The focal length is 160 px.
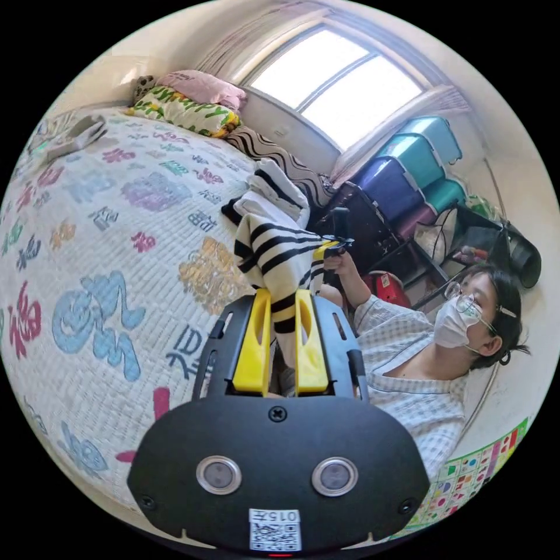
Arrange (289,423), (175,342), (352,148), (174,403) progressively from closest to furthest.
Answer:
(289,423), (174,403), (175,342), (352,148)

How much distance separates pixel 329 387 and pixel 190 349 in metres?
0.21

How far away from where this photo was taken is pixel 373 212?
0.92 metres

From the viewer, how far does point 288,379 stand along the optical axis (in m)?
0.53

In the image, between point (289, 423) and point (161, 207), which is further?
point (161, 207)

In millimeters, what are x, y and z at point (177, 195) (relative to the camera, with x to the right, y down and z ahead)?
(-279, -239, 342)

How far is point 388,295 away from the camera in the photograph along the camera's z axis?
86.6 centimetres

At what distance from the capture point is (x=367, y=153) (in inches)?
39.00

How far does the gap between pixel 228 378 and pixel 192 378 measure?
0.18 metres

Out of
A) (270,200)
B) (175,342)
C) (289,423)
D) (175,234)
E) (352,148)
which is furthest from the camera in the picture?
(352,148)

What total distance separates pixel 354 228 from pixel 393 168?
50.5cm

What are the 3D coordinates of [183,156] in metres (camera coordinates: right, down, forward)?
(-0.391, -0.508, 0.451)

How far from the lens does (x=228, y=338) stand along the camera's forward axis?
3.12 inches

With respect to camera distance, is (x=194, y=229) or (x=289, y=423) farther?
(x=194, y=229)

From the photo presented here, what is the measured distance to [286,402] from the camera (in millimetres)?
48

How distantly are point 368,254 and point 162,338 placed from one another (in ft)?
4.12

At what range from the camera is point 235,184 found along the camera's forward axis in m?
0.58

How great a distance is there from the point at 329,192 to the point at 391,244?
63.0cm

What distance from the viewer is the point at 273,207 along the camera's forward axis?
1.725 ft

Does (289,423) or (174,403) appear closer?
(289,423)

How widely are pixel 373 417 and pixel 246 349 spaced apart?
0.06m

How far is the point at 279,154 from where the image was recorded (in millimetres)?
1045

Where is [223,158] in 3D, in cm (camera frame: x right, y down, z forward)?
(-30.8, -65.9, 67.1)
